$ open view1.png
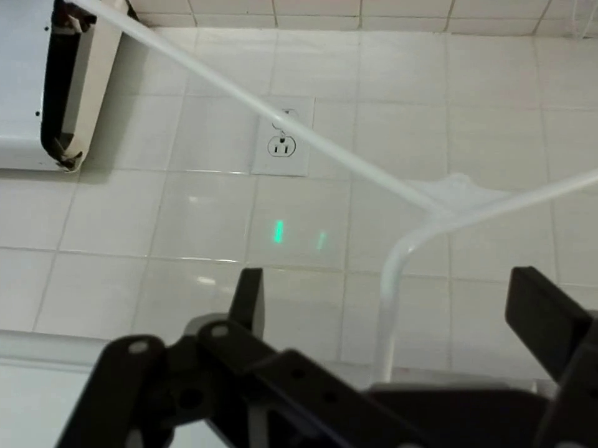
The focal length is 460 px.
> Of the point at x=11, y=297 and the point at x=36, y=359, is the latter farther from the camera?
No
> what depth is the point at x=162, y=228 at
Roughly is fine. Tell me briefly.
54cm, roughly.
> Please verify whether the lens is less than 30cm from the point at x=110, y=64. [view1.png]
No
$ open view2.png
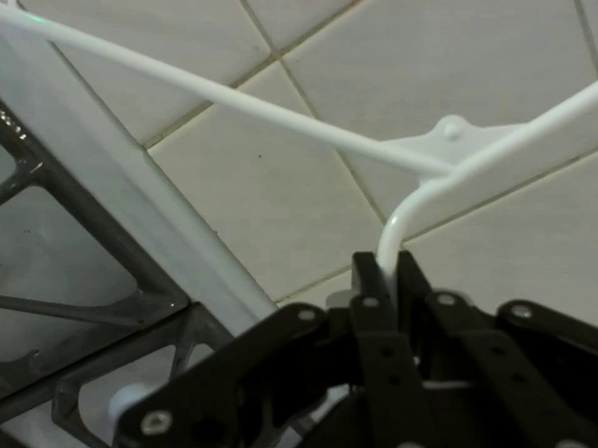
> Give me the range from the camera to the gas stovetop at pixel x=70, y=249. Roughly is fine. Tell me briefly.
29cm from the camera.
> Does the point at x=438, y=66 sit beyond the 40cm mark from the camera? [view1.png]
Yes
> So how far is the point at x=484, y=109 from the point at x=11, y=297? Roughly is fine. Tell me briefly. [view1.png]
Estimated: 61cm.
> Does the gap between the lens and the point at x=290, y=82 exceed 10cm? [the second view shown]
Yes
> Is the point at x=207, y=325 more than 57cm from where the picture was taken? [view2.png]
No
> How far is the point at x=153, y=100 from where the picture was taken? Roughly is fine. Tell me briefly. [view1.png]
Close to 61cm.
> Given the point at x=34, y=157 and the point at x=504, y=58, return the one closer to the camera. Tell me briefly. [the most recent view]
That's the point at x=504, y=58.
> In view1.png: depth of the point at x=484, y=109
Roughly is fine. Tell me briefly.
It's about 58cm away.
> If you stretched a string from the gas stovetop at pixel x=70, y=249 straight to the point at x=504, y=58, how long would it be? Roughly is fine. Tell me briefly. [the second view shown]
approx 26cm
